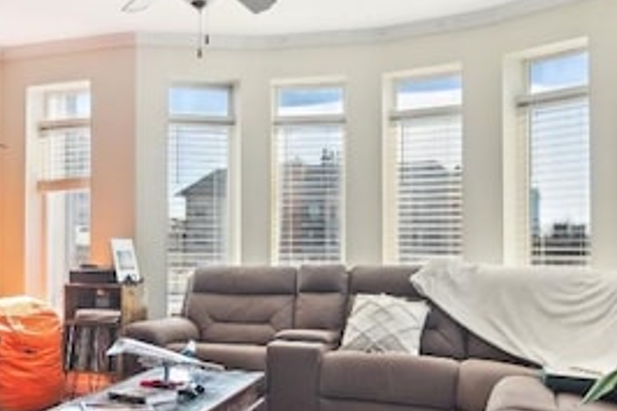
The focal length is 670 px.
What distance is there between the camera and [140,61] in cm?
520

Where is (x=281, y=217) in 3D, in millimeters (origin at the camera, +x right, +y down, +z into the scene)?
(-251, 106, 5531)

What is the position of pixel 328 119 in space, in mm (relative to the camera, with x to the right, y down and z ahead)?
(115, -676, 5556)

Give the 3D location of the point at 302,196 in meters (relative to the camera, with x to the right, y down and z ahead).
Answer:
(-0.08, -0.06, 5.53)

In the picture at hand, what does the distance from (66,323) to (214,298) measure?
1134mm

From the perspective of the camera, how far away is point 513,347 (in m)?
4.33

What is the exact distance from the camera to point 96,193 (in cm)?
518

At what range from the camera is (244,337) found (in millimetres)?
4805

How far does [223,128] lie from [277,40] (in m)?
0.81

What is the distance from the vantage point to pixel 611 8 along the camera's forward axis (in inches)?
181

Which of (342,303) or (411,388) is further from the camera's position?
(342,303)

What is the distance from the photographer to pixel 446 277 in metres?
4.73

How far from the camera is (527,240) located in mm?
5064

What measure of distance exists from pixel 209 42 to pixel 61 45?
1203mm

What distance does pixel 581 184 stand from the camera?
485cm

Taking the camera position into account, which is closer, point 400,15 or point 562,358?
point 562,358

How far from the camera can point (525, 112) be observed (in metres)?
5.16

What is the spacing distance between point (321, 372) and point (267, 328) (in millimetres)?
820

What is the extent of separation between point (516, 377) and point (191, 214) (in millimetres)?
2740

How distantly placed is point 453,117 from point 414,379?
7.17 feet
